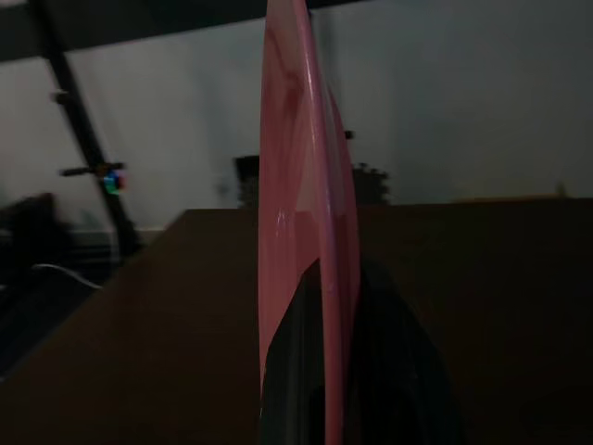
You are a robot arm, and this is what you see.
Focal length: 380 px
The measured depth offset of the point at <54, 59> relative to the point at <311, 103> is 1060 millimeters.
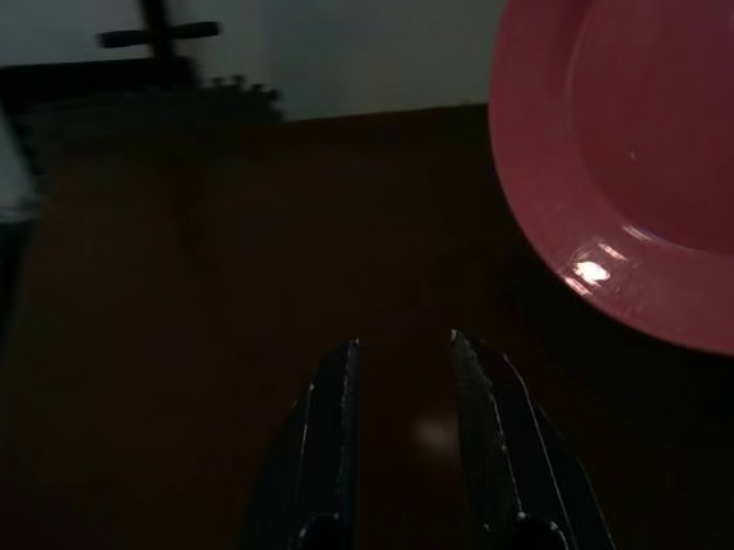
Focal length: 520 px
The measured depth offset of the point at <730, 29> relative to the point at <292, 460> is 133 millimeters.
